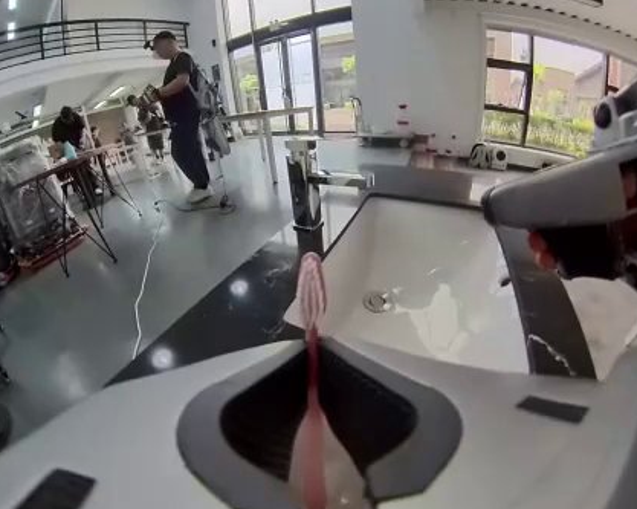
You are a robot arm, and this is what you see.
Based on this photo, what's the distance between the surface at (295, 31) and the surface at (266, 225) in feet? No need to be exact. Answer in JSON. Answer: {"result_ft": 16}
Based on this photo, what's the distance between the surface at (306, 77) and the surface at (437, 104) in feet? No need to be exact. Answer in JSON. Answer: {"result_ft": 9}
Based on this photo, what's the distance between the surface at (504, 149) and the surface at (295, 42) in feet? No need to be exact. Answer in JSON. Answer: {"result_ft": 15}
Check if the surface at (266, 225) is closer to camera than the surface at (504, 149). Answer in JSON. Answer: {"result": true}
